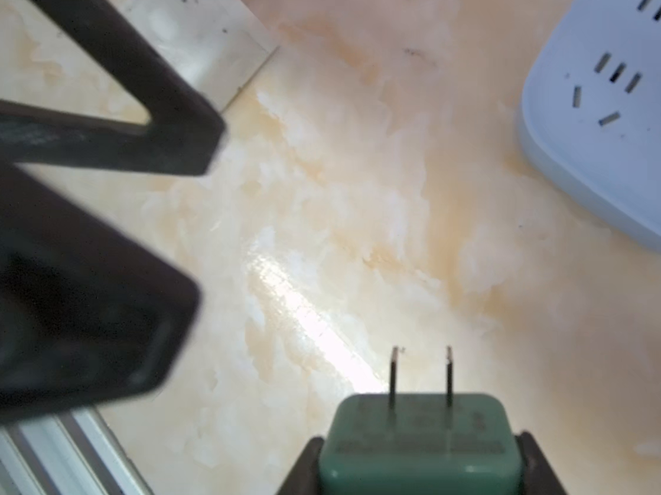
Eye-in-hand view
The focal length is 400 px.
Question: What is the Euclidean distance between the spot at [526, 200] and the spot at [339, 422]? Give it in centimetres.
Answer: I get 12.0 cm.

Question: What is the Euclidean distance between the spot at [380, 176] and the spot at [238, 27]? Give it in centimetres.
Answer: I get 8.5 cm.

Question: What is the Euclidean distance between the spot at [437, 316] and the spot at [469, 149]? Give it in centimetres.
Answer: I get 7.2 cm.

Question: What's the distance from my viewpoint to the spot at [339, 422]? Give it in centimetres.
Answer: 9.2 cm from the camera.

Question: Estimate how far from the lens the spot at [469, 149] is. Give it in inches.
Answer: It's roughly 6.7 in from the lens.

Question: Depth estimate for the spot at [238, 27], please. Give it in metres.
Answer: Close to 0.182 m.

